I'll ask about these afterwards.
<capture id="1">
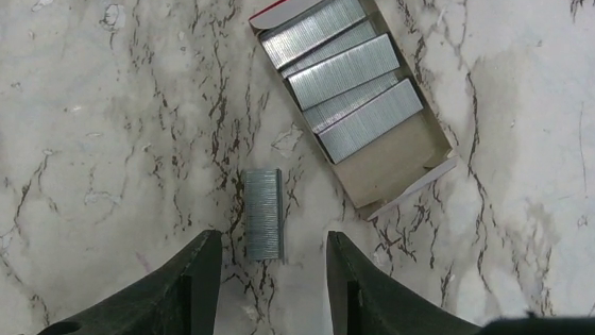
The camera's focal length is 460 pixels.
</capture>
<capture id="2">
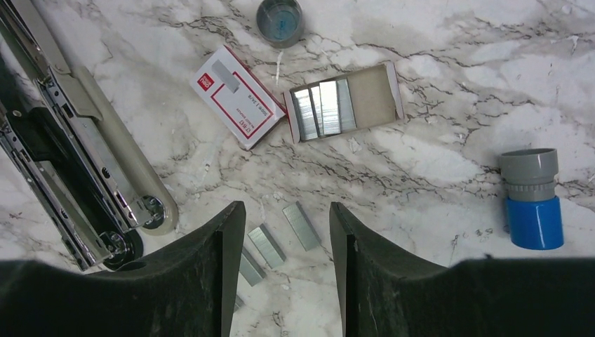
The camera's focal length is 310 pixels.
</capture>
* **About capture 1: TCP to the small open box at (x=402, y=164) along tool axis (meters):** 0.029
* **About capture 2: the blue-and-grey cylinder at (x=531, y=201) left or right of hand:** right
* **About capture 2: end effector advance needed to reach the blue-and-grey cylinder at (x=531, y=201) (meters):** 0.022
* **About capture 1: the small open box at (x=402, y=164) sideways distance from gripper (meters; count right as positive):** 0.045
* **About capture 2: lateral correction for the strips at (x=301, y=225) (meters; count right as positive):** 0.007
